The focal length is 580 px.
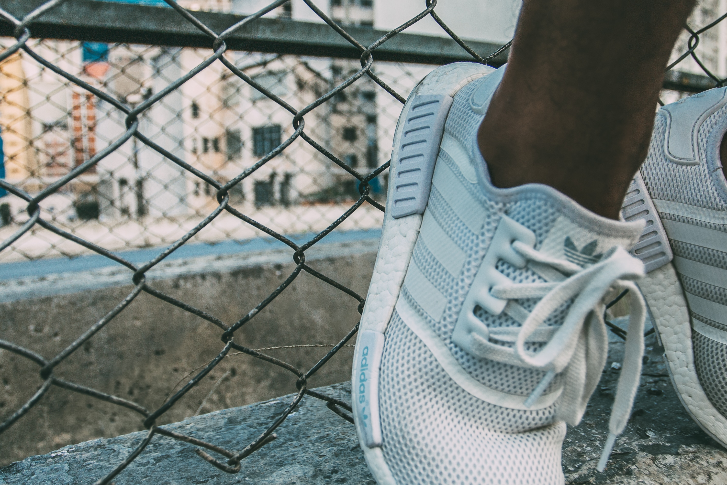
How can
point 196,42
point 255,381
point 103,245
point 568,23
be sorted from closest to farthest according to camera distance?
point 568,23 < point 196,42 < point 255,381 < point 103,245

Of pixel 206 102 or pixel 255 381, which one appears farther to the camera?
pixel 206 102

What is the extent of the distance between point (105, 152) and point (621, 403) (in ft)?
2.13

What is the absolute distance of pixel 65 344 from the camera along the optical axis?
1916mm

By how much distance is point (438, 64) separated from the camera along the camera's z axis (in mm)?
1991

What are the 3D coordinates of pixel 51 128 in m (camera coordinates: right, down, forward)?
(-1.23, -0.45, 2.32)

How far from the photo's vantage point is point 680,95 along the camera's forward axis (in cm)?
294

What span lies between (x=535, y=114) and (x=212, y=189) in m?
0.56

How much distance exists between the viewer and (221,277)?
87.2 inches

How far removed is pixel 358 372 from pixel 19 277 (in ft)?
8.31

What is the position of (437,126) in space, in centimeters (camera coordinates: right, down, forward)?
(10, -16, 80)

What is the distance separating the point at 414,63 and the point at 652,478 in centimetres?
149

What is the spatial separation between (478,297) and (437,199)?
16cm

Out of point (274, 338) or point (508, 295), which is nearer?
point (508, 295)

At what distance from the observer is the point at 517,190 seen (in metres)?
0.64

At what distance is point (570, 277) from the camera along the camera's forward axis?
626 millimetres

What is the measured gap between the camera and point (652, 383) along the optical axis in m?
1.04

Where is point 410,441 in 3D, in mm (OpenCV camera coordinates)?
(52, 219, 643)

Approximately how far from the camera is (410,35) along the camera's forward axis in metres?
1.82

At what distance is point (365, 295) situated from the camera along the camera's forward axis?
2.78 meters

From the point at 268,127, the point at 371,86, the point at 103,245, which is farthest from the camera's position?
the point at 371,86

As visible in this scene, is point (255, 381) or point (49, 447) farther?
point (255, 381)

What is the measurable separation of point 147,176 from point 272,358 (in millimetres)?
2035
